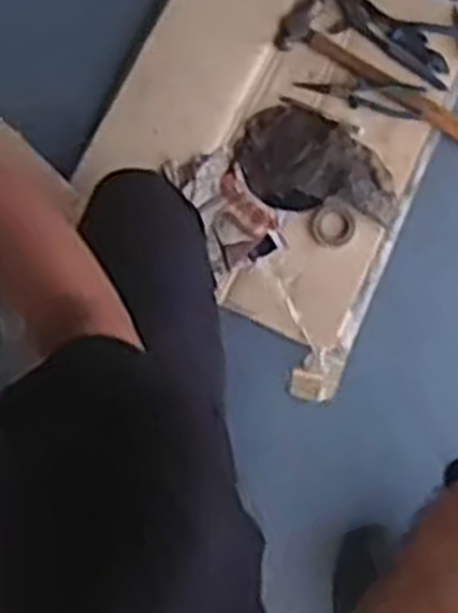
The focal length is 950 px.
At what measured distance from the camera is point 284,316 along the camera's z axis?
1.348 metres

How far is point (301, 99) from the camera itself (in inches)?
55.00

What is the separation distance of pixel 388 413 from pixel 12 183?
0.731m

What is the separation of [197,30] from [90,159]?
260mm

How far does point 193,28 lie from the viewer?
4.756 feet

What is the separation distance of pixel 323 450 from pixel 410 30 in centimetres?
63.9

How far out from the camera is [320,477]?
133.6 centimetres

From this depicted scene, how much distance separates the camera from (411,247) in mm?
1372

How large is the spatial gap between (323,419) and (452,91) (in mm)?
522

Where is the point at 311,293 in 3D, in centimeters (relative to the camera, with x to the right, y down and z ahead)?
(11.9, -2.0, 136.4)

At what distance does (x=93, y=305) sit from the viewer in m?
0.803

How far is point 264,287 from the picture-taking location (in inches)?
53.41

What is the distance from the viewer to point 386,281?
1372mm

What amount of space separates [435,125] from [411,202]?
0.120m

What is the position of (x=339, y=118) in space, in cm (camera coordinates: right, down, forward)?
(16.4, -28.0, 139.3)

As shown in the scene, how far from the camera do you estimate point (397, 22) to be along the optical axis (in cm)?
141.3

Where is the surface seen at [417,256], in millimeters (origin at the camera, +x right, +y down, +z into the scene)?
(275, -73, 1372)

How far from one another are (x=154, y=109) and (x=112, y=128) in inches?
2.73
